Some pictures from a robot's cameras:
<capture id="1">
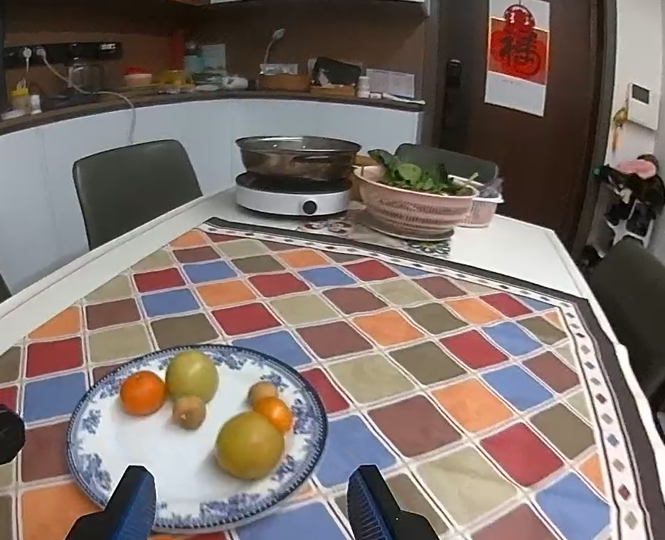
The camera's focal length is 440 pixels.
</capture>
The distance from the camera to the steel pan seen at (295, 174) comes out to 85cm.
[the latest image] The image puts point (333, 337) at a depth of 49cm.
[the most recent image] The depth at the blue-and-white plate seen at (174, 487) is 27cm.
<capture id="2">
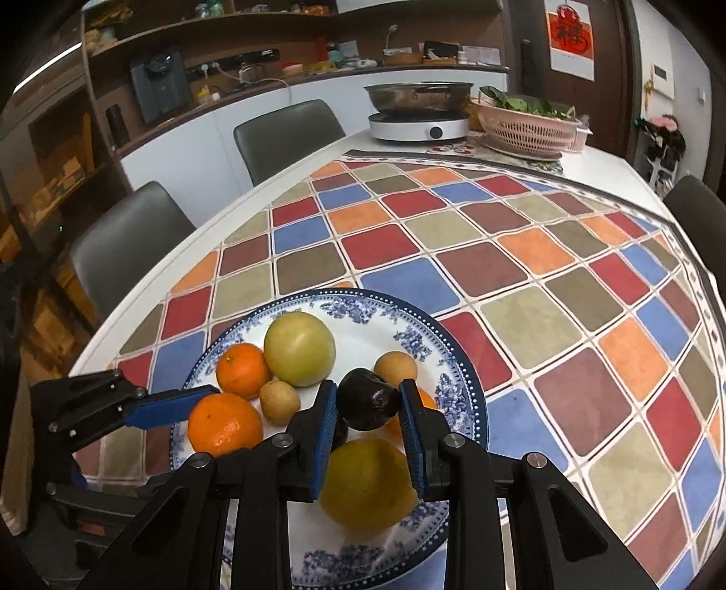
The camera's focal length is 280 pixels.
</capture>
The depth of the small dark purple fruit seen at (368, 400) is 11cm.
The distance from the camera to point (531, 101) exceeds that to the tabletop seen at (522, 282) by 22cm.
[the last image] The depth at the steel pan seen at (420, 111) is 47cm.
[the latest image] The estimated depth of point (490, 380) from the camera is 17cm.
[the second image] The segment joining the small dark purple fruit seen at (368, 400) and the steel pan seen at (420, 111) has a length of 60cm.
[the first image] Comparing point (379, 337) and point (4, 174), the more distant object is point (4, 174).
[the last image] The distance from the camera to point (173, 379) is 21cm.
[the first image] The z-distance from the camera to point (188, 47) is 218cm.
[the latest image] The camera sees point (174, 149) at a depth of 65cm.
